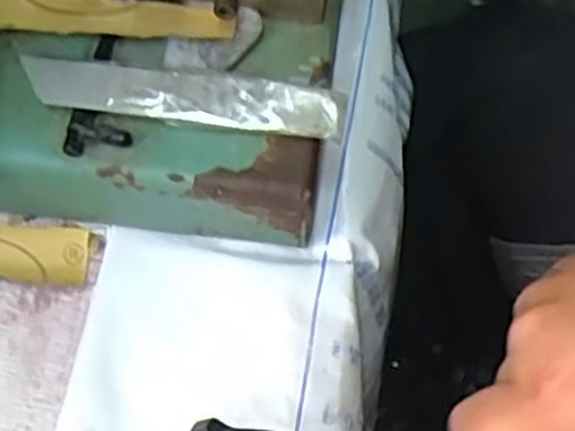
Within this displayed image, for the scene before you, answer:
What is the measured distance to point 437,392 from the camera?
2.328 feet

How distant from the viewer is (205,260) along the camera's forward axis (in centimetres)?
30.5

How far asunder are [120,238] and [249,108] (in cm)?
7.3

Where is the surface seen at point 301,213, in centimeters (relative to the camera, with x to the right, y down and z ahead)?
(0.5, -0.1, 28.7)

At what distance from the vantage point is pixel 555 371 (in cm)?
24.2

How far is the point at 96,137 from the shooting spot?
0.280 meters

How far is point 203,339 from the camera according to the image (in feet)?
0.948

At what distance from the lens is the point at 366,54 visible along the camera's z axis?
361 millimetres

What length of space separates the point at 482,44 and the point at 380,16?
0.118 m

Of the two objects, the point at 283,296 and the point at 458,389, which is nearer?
the point at 283,296

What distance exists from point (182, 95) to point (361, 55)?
10.5cm

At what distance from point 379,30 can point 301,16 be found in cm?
7.3

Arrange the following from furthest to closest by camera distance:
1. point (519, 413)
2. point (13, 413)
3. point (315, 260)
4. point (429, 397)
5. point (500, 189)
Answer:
1. point (429, 397)
2. point (500, 189)
3. point (315, 260)
4. point (13, 413)
5. point (519, 413)

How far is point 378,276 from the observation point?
0.324 meters

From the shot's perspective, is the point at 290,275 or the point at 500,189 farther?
the point at 500,189

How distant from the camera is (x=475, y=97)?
452 mm

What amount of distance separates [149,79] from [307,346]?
10.9 cm

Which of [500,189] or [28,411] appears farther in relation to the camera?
[500,189]

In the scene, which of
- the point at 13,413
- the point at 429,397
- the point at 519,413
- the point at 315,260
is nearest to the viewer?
the point at 519,413

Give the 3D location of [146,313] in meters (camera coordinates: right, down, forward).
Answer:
(-0.051, 0.036, 0.294)

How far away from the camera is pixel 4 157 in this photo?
28.4cm

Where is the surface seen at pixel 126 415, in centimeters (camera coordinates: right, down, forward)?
(-5.5, 6.8, 27.4)
